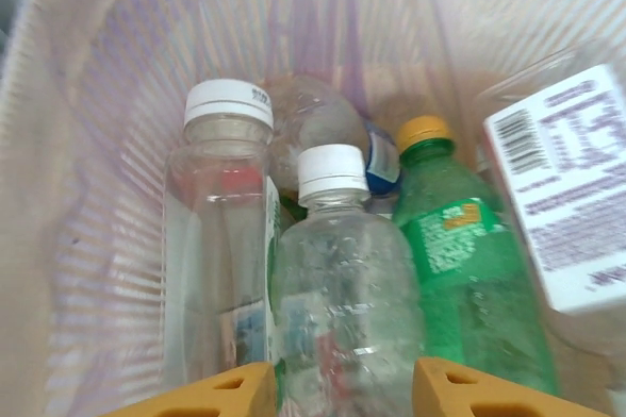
As seen in the frame, should the bin at (112,46) be carried up or down to reach the green bottle at (479,299)?
down
If the gripper stays put, does the green bottle at (479,299) need to shift left to align with it? True or false?
true
Which horizontal direction does the green bottle at (479,299) take toward the bin at (112,46) in this image, right or left?
left
i'm wondering: would 200 mm forward take the fingertips past the bin at (112,46)? True or false?
true
